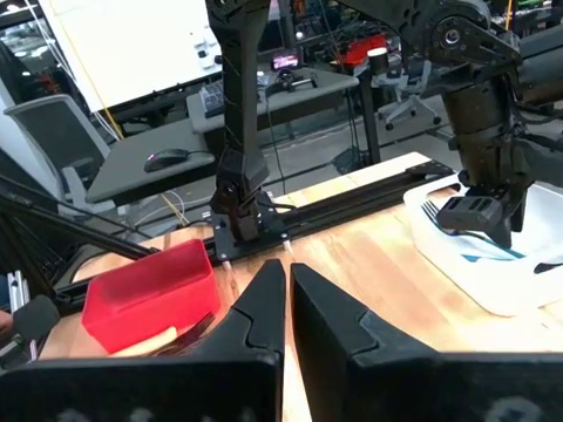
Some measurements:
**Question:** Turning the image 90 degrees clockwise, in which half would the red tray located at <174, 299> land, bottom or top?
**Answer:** Top

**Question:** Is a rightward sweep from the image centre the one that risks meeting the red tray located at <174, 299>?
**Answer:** No

